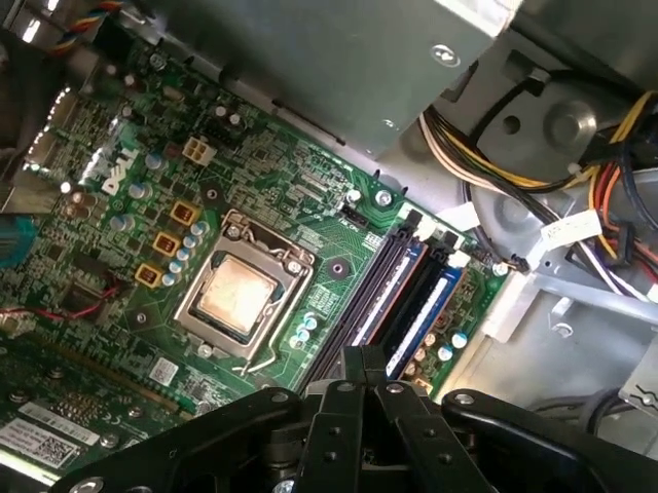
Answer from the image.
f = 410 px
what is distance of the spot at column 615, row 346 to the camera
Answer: 23.8 centimetres
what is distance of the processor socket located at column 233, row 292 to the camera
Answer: 20.7 centimetres
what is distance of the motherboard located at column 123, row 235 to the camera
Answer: 20.8 centimetres
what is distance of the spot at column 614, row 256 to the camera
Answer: 19.7 centimetres
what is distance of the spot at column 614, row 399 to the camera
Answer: 21.2 centimetres
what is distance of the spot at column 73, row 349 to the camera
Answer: 21.3 centimetres
